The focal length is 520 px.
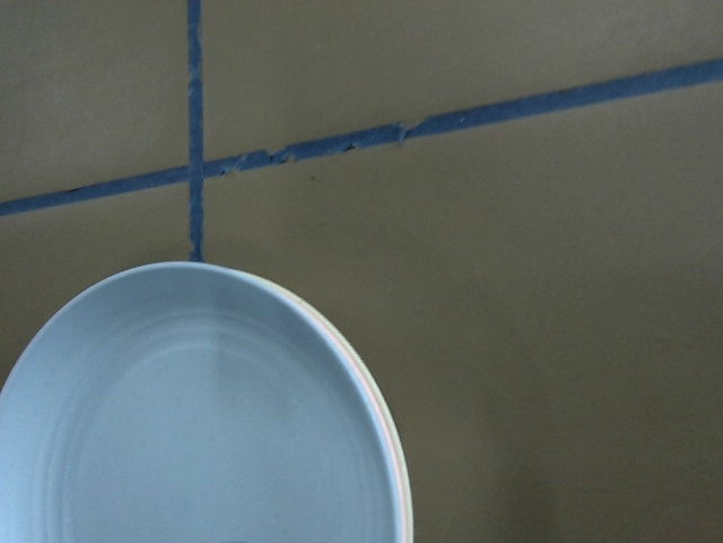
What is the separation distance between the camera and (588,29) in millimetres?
259

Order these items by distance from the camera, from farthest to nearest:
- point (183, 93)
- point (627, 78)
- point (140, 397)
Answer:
point (183, 93) > point (140, 397) > point (627, 78)

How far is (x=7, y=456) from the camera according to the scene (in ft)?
0.962

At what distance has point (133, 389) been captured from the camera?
281 mm

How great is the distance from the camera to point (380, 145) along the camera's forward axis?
0.283 meters

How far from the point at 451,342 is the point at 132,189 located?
0.716 ft

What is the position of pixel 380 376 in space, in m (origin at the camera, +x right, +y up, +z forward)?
(0.009, -0.053, 0.263)

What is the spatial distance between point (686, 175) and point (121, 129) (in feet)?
1.059

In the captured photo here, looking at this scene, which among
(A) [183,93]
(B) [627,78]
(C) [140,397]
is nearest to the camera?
(B) [627,78]

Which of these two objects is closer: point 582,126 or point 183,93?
point 582,126

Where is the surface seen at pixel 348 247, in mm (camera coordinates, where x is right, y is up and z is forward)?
(-8, 12, 279)

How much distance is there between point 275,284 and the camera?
0.847 ft

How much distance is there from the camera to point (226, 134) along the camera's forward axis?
312mm

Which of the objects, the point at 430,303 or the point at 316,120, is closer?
the point at 430,303

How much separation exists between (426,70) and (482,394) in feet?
0.561

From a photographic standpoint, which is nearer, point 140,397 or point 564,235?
point 564,235

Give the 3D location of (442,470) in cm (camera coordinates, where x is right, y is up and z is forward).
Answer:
(3.8, -9.6, 24.9)

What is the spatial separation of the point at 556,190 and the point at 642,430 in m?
0.115

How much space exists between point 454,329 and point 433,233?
0.050m

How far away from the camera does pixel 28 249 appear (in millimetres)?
345

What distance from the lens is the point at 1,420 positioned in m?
0.290

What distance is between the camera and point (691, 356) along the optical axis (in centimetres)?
22.7

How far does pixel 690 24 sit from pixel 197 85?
269 mm
